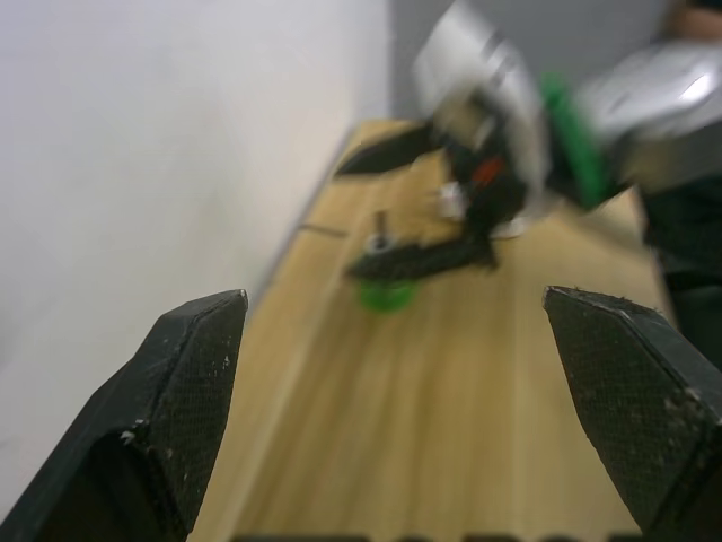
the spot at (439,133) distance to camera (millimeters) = 223
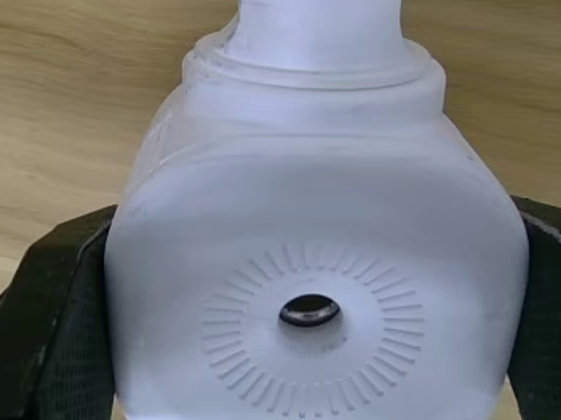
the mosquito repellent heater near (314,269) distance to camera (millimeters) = 80
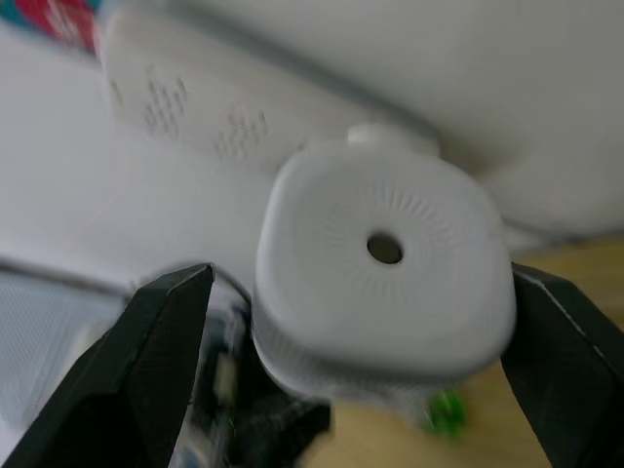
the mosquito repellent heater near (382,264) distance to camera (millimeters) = 83
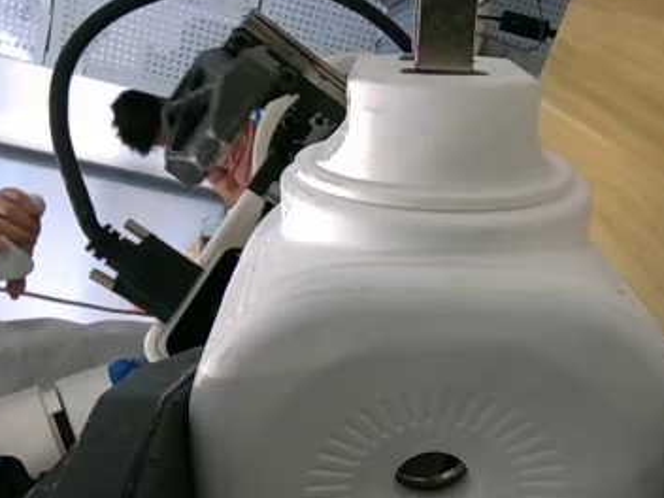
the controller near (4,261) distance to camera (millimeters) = 920
